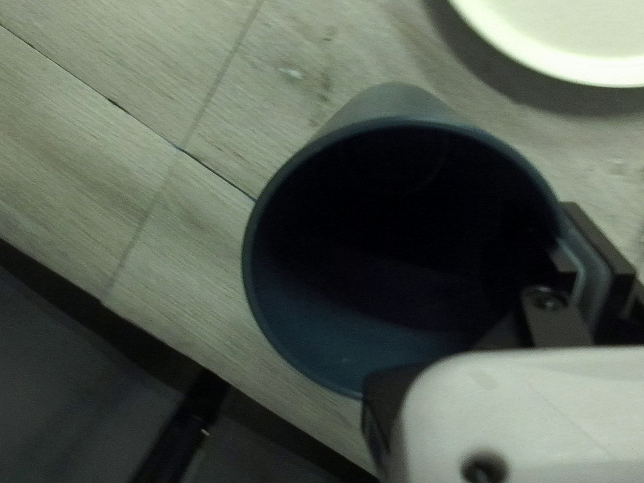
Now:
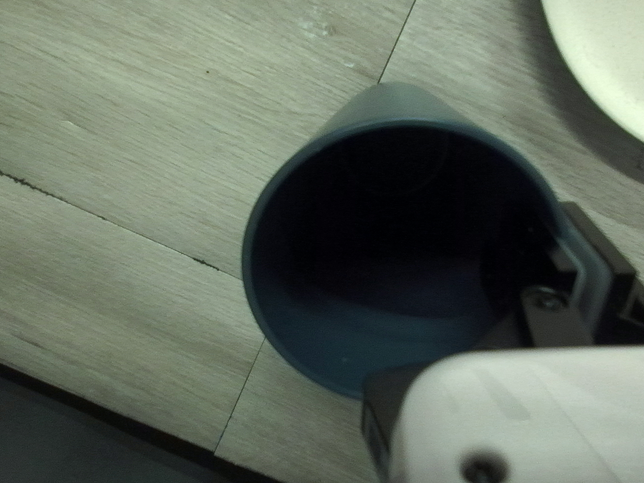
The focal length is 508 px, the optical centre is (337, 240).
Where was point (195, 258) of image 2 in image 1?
[108, 98]
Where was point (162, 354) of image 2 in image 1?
[66, 191]
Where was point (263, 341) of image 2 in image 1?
[158, 190]
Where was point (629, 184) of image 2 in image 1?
[479, 84]
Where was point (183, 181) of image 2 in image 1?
[108, 20]
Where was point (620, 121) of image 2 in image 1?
[466, 12]
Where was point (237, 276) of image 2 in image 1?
[144, 122]
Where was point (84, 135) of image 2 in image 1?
out of view
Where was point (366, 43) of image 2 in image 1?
out of view
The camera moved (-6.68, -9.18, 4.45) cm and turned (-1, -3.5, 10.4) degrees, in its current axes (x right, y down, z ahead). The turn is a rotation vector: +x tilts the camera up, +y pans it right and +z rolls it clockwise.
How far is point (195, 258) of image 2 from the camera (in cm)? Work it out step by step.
Match in image 1: (108, 98)
Lens distortion: small
Without the rotation = (108, 98) rotated by (1, 3.5, -10.4) degrees = (121, 132)
Disparity in y = 132 − 258 = -126 px
Pixels from centre = 132 − 240 = -108 px
Depth = (focal length × move down − pixels from centre × move ahead) ÷ disparity = (508 × (-9.18) − (-108) × 4.45) ÷ (-126) = (-4663.44 − (-480.6)) ÷ (-126) = -4182.84 ÷ (-126) = 33.2 cm
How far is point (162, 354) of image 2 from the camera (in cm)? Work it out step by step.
Match in image 1: (66, 191)
Lens distortion: small
Without the rotation = (66, 191) rotated by (1, 3.5, -10.4) degrees = (99, 229)
Disparity in y = 229 − 354 = -125 px
Pixels from centre = 229 − 240 = -11 px
Depth = (focal length × move down − pixels from centre × move ahead) ÷ disparity = (508 × (-9.18) − (-11) × 4.45) ÷ (-125) = (-4663.44 − (-48.95)) ÷ (-125) = -4614.49 ÷ (-125) = 36.9 cm
